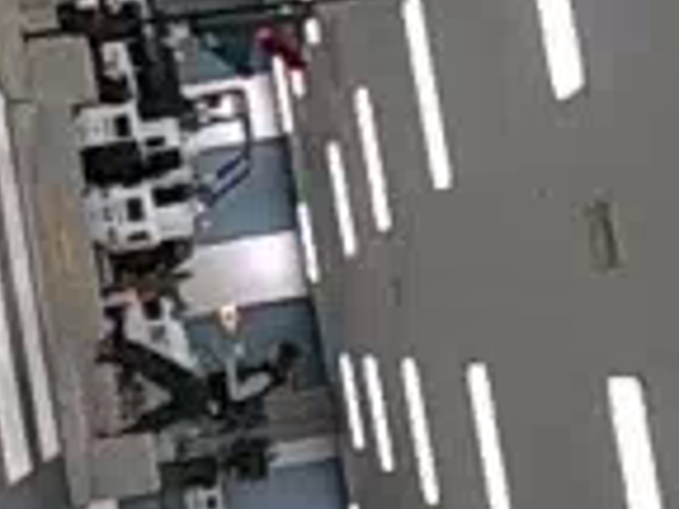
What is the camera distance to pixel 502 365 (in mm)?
6050

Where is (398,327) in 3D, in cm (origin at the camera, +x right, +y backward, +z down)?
(49.5, -911.8, 65.4)

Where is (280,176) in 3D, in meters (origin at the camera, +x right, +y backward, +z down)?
(-0.866, -14.472, -1.082)

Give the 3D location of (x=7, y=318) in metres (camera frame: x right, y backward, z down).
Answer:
(-1.756, -5.256, 0.337)

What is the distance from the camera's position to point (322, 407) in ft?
49.909

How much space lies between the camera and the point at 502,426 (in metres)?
6.252

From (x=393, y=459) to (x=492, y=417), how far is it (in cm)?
416.9

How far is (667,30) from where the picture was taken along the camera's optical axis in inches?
135.40

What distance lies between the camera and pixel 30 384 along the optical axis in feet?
18.480

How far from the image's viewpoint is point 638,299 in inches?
156.72

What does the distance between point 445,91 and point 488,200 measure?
863mm

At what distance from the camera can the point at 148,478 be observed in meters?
6.583

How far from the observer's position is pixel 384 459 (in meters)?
10.788

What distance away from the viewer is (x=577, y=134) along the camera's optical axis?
171.37 inches
